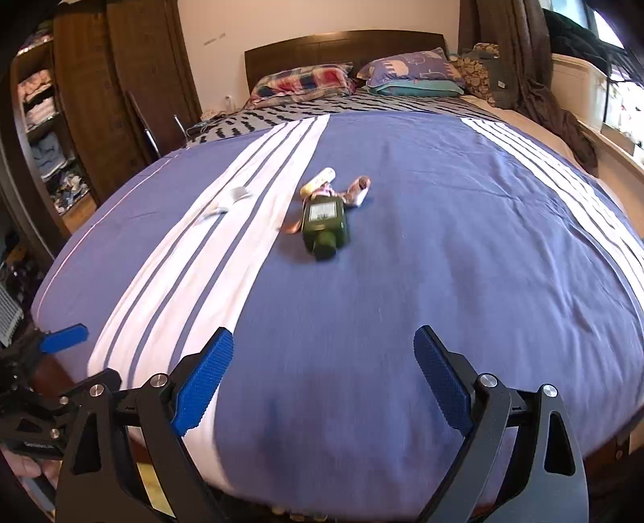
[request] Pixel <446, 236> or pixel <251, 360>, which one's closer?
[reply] pixel <251, 360>
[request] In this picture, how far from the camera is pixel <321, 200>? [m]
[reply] about 0.254 meters
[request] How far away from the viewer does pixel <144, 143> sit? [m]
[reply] about 1.223 meters
